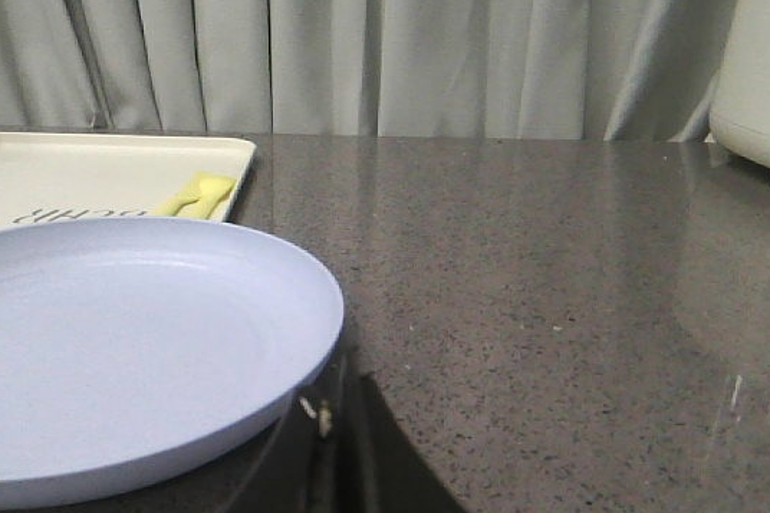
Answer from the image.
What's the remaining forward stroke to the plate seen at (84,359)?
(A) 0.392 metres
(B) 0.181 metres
(B)
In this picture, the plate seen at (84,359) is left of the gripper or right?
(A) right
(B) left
(B)
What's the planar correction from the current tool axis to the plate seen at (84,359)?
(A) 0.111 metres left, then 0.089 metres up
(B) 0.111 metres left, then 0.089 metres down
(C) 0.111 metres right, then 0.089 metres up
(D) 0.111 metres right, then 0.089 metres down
(B)
